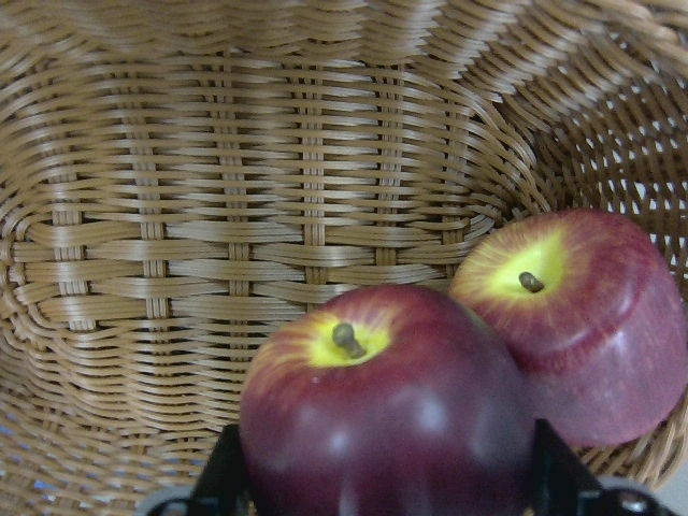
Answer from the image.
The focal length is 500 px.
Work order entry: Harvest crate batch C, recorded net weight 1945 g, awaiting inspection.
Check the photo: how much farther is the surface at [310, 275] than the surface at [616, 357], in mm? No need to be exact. 57 millimeters.
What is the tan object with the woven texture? A wicker basket
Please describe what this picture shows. Two dark red apples are in a tan woven basket, with the nearer one between the dark fingers of a gripper.
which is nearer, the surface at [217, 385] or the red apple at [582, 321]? The red apple at [582, 321].
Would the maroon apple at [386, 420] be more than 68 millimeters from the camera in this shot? Yes.
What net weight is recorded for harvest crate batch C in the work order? 1945 g
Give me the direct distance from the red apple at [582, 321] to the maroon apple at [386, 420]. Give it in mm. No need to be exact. 78 millimeters.
